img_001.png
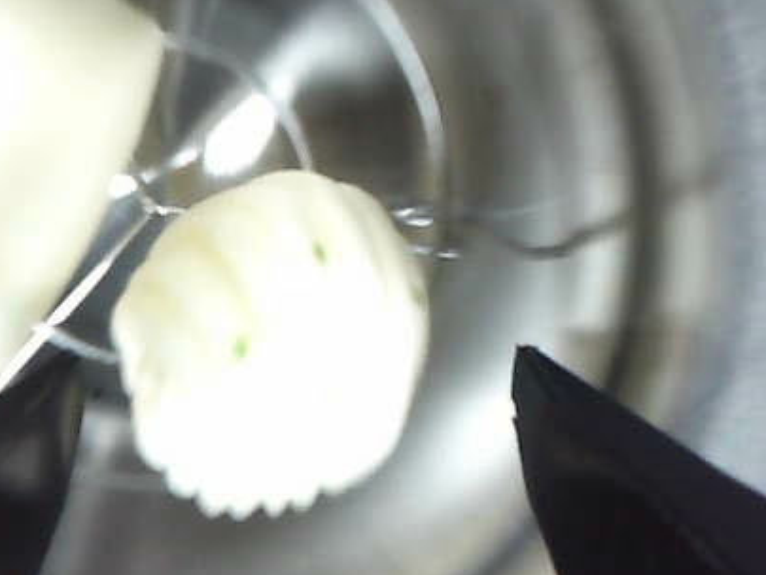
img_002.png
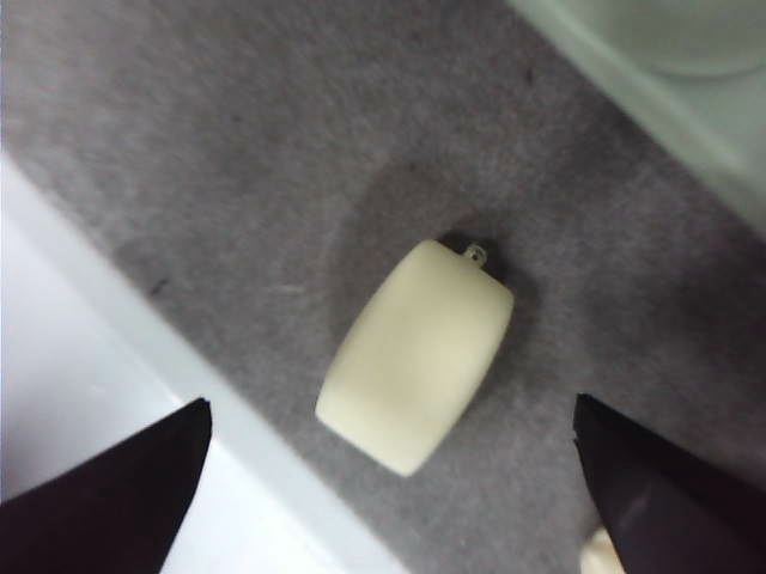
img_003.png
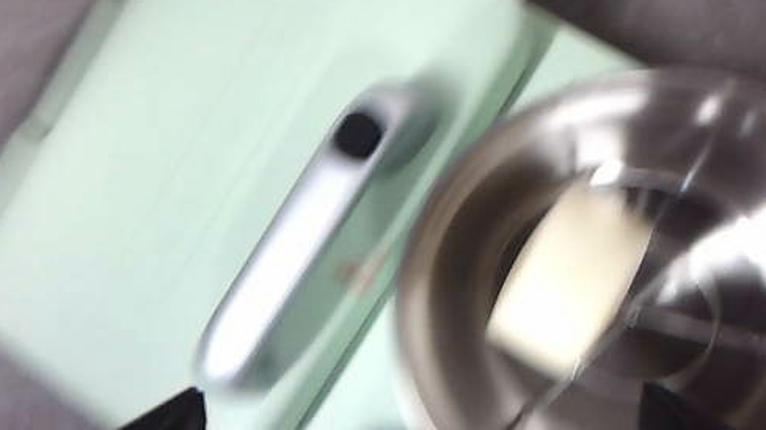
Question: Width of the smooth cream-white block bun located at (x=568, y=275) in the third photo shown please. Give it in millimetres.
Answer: 36 millimetres

